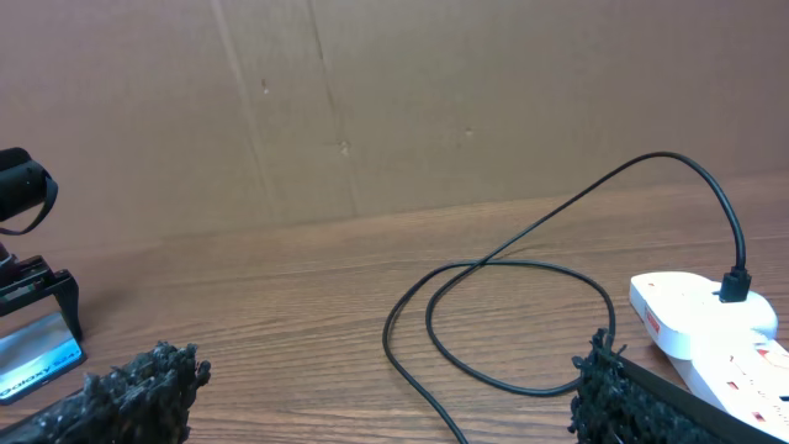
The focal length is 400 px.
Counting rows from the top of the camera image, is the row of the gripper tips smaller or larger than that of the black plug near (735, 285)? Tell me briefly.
The row number is larger for the gripper tips.

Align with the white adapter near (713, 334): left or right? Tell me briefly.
It's right for the white adapter near (713, 334).

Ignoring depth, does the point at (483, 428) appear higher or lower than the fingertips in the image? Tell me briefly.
The point at (483, 428) is lower in the image.

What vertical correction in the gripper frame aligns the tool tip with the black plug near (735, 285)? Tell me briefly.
It's 7.7 centimetres down in the gripper's frame.

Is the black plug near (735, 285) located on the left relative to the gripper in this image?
No

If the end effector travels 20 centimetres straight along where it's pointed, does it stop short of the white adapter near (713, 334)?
No

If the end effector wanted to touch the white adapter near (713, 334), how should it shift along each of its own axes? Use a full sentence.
The gripper should go 21.1 centimetres to the right, 10.5 centimetres down and 13.5 centimetres forward.

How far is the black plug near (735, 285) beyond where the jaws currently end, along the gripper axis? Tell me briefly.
15.1 centimetres from the fingertips.

